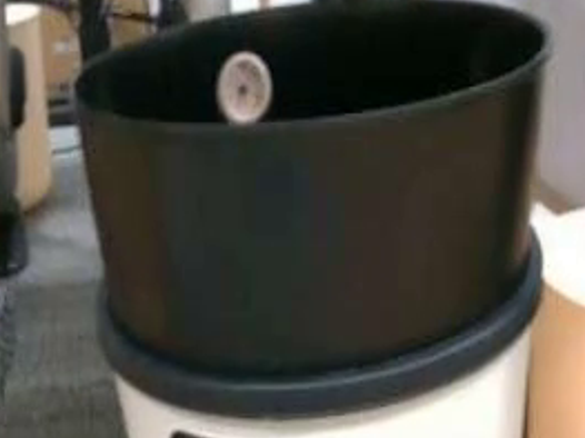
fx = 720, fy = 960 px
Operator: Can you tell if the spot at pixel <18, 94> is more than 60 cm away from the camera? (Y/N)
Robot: Y
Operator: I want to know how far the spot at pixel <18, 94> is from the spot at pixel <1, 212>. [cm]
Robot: They're about 22 cm apart.
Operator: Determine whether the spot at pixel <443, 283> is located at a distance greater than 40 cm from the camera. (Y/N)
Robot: N
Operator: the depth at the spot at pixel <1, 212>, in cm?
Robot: 117 cm.
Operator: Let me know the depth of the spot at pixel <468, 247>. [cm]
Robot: The depth is 29 cm.
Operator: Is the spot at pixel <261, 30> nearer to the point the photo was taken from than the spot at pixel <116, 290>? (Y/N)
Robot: N
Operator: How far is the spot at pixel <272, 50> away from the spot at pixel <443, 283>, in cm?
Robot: That's roughly 21 cm.
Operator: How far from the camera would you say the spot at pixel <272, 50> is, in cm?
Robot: Its depth is about 46 cm.
